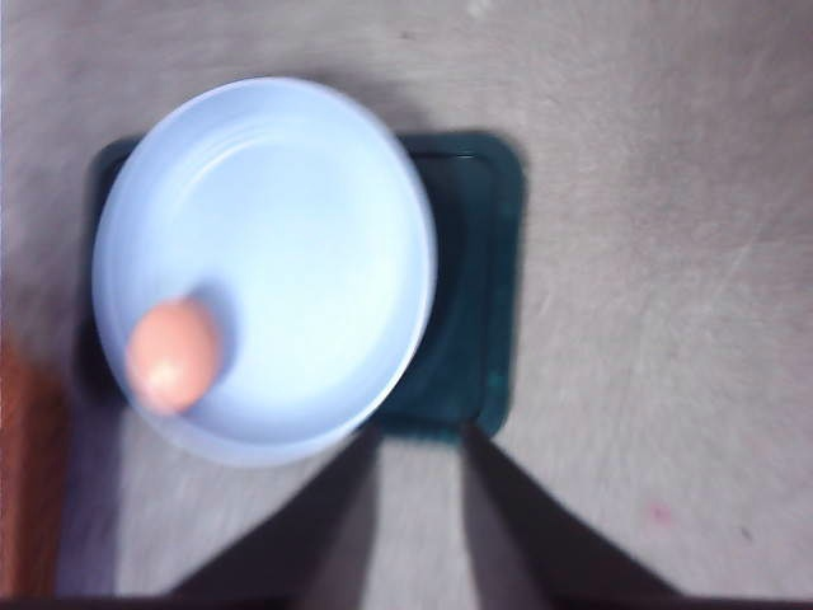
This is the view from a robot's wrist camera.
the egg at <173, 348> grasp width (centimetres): 5.8
